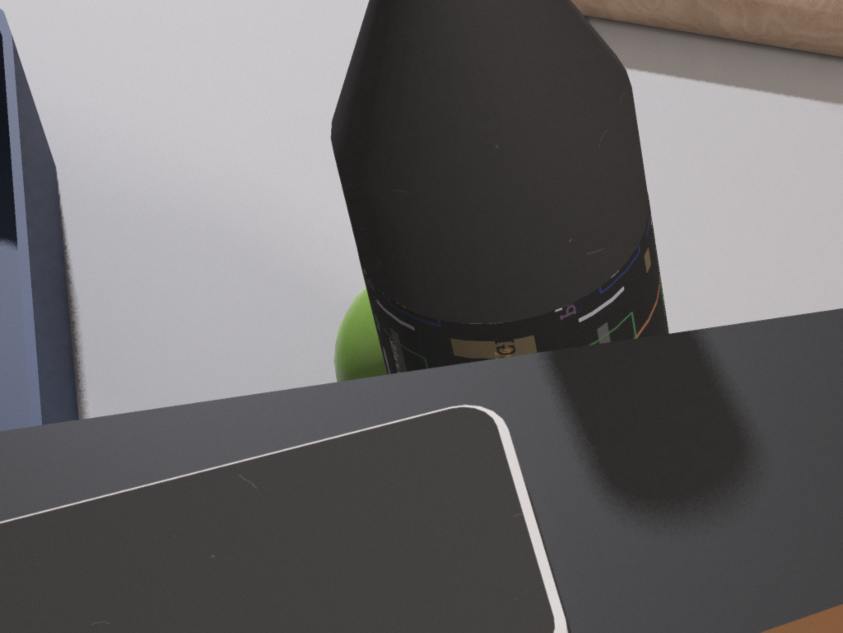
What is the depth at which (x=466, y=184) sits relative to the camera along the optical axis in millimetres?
717

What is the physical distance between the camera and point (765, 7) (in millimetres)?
1015

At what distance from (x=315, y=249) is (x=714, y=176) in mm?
134

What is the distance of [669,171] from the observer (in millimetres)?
997

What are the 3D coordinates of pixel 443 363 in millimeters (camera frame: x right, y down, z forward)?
(6, 12, 760)

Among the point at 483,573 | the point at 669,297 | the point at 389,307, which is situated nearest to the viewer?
the point at 483,573

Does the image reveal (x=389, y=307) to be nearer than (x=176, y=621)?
No

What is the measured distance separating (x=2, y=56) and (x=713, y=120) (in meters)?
0.245

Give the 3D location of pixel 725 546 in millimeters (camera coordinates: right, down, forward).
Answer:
(60, 45, 590)

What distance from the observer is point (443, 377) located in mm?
635

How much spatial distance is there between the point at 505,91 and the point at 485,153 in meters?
0.016

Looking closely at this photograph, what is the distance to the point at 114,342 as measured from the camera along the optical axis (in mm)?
982

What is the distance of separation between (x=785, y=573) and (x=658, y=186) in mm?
421

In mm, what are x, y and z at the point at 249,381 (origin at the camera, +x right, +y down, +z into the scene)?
(-55, 21, 959)

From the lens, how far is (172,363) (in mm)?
971

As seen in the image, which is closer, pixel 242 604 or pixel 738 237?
pixel 242 604

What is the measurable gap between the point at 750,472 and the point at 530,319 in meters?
0.150

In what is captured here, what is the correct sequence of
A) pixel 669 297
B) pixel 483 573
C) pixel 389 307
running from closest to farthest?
pixel 483 573 → pixel 389 307 → pixel 669 297

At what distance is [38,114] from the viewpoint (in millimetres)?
1031

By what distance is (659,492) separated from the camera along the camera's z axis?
1.976ft

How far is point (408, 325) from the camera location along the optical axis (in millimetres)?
758

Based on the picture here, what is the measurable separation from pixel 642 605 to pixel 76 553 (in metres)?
0.115

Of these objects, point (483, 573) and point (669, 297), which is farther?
point (669, 297)
